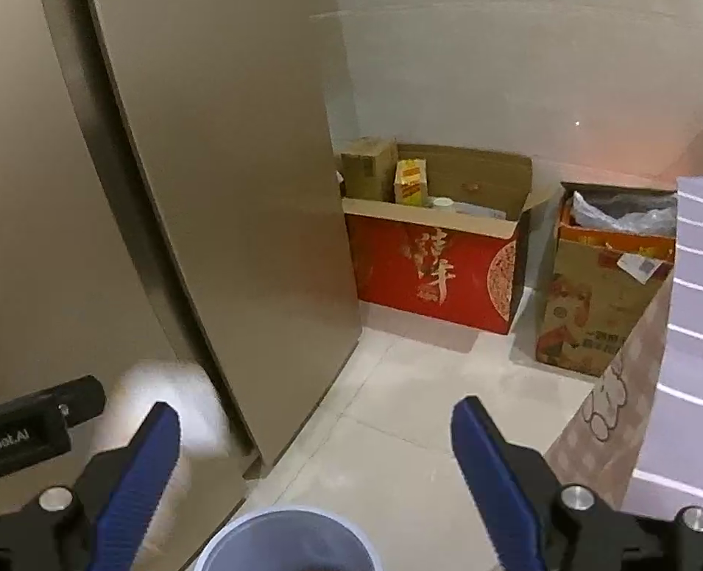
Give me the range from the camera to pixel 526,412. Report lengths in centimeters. The camera is 95.1 cm from pixel 526,412.
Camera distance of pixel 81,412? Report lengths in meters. About 0.161 m from the camera.
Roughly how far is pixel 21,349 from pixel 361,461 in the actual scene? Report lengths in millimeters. Somewhere around 713 mm.
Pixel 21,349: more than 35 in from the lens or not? No
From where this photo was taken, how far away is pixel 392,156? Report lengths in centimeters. Depth: 115.5 cm.
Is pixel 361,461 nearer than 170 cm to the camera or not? Yes
